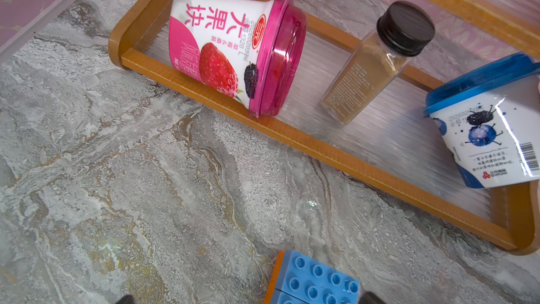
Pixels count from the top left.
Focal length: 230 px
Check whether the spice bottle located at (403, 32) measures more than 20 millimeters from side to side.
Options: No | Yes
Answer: Yes
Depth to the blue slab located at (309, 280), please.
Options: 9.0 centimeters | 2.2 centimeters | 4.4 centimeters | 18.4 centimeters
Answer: 18.4 centimeters
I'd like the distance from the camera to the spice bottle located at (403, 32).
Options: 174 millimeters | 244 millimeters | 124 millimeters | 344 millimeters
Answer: 174 millimeters
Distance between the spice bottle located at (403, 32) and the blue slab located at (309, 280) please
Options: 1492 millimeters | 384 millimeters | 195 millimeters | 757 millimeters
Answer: 195 millimeters
